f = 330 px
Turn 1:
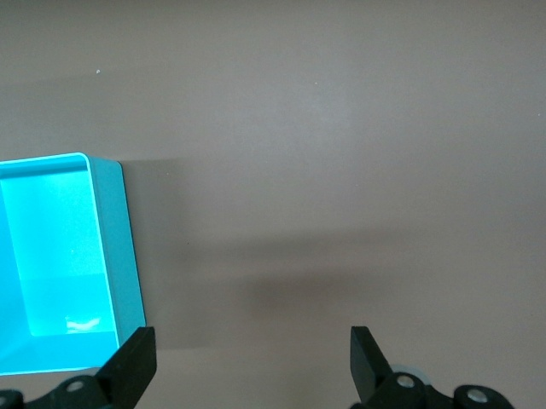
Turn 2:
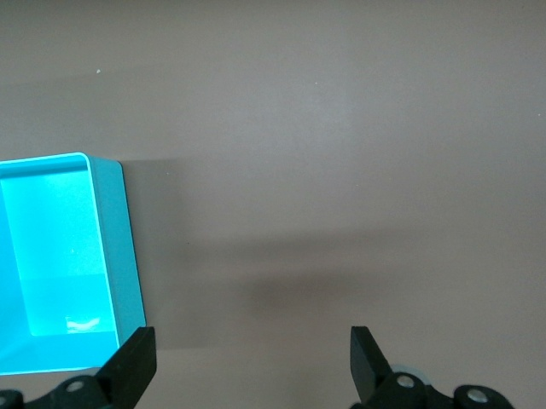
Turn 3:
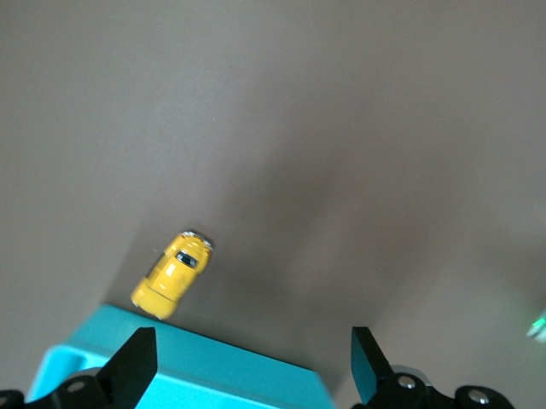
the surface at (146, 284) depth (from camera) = 0.372m
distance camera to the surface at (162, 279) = 0.365m
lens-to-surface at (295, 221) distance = 0.402m
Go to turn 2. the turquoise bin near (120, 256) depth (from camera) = 0.509m
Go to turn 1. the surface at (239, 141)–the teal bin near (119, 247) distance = 0.250m
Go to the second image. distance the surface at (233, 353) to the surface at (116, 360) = 0.503m
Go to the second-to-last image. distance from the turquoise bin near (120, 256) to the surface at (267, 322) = 0.263m
